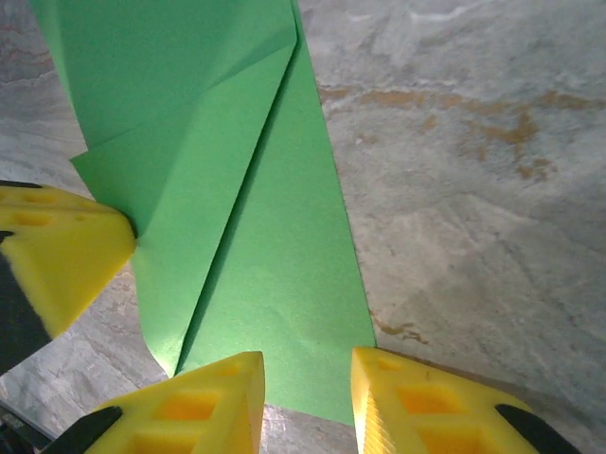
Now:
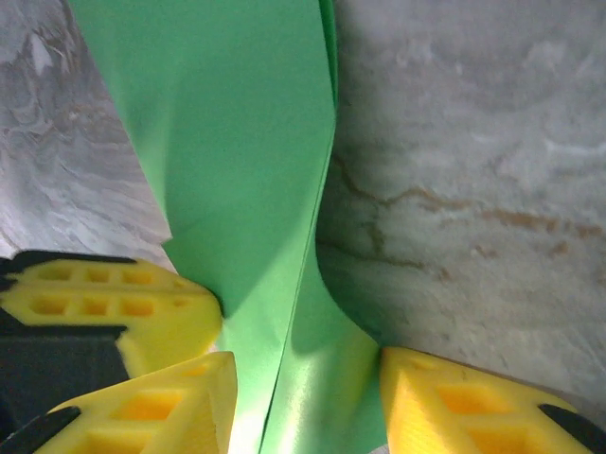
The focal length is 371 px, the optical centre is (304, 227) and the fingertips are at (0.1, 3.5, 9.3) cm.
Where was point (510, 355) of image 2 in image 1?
[396, 242]
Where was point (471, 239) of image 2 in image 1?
[354, 128]
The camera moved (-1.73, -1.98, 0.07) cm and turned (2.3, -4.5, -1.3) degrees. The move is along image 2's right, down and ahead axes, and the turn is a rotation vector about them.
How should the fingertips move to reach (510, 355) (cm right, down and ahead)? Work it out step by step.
In image 1: (396, 242)
Lens distortion: small
Without the rotation = (396, 242) rotated by (-2.3, 4.5, 1.3) degrees = (427, 260)
Parallax in y = 260 - 355 = -95 px
Pixels from centre = 260 - 227 = 33 px
Depth = (focal length * move down - pixels from centre * move ahead) / parallax = (371 * (-1.98) - 33 * 0.07) / (-95) = (-734.58 - 2.31) / (-95) = -736.89 / (-95) = 7.8 cm
Right of the camera = (x - centre x) * depth / focal length = (510 - 304) * 7.8 / 371 = 4.3 cm
Down from the camera = (y - centre y) * depth / focal length = (355 - 227) * 7.8 / 371 = 2.7 cm
Offset = (right, down, depth) - fingertips = (4.3, 2.7, 7.8) - (0.1, 3.5, 9.3) = (4.2, -0.8, -1.5) cm
Between the fingers? maybe
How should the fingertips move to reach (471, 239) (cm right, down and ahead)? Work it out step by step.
In image 1: (354, 128)
Lens distortion: small
Without the rotation = (354, 128) rotated by (-2.3, 4.5, 1.3) degrees = (385, 144)
Parallax in y = 144 - 239 = -95 px
Pixels from centre = 144 - 227 = -83 px
Depth = (focal length * move down - pixels from centre * move ahead) / parallax = (371 * (-1.98) - (-83) * 0.07) / (-95) = (-734.58 - (-5.81)) / (-95) = -728.77 / (-95) = 7.7 cm
Right of the camera = (x - centre x) * depth / focal length = (471 - 304) * 7.7 / 371 = 3.5 cm
Down from the camera = (y - centre y) * depth / focal length = (239 - 227) * 7.7 / 371 = 0.2 cm
Offset = (right, down, depth) - fingertips = (3.5, 0.2, 7.7) - (0.1, 3.5, 9.3) = (3.4, -3.3, -1.6) cm
Between the fingers? no
